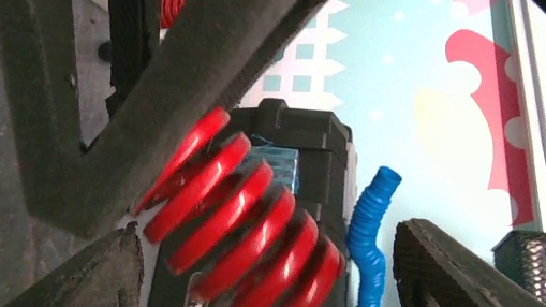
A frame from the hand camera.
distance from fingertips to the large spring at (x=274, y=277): 2.3 cm
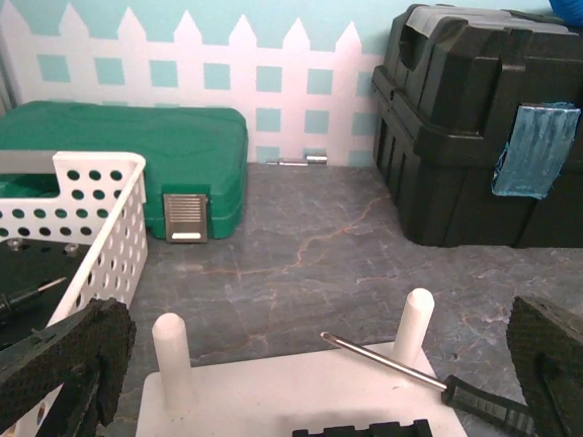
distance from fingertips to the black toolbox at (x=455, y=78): 25.0 cm
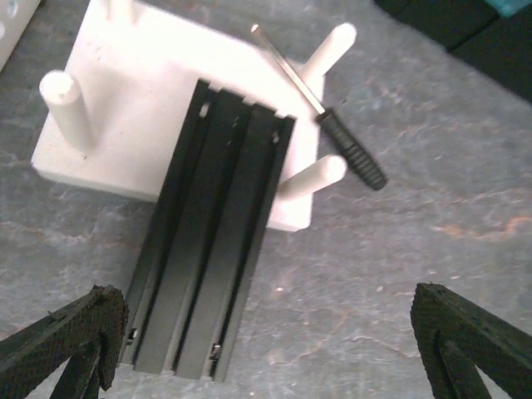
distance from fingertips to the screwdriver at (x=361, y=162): 17.5 cm
